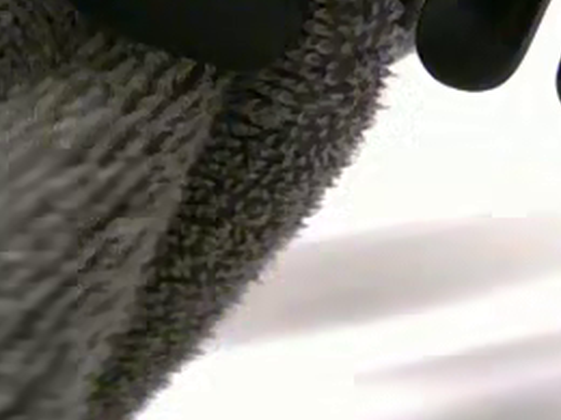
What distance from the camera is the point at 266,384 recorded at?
399 millimetres

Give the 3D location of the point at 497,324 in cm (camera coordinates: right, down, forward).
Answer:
(10.2, 5.3, 40.1)

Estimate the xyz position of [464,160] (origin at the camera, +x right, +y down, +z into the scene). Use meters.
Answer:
(0.139, -0.037, 0.632)

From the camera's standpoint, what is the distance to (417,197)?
577 mm

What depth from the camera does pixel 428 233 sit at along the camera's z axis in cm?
51.7

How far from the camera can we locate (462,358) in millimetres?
381

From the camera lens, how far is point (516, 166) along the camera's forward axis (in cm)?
60.1

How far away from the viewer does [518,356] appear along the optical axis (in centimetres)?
37.1

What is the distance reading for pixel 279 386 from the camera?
0.39m

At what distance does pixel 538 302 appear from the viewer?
412 mm

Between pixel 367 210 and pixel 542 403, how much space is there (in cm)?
25.3

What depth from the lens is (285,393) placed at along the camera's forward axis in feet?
1.27

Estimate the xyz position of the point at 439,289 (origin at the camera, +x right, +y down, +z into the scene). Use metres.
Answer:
(0.083, 0.041, 0.445)
